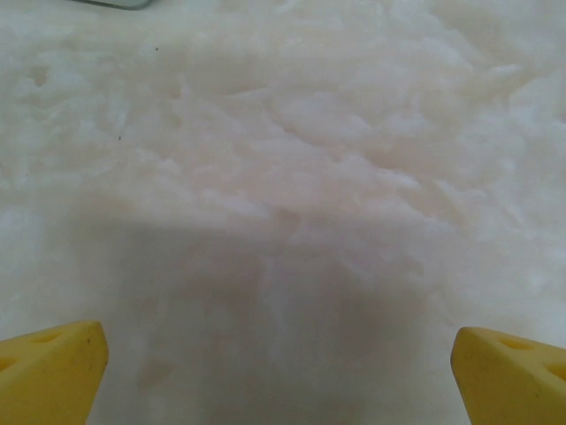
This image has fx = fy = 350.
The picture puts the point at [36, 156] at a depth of 15.8 centimeters.
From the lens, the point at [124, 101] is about 16.9 centimeters away.
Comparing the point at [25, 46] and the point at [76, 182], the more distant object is the point at [25, 46].
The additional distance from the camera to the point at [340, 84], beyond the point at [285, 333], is 4.0 centimeters.
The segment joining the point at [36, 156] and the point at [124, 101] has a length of 4.7 centimeters.
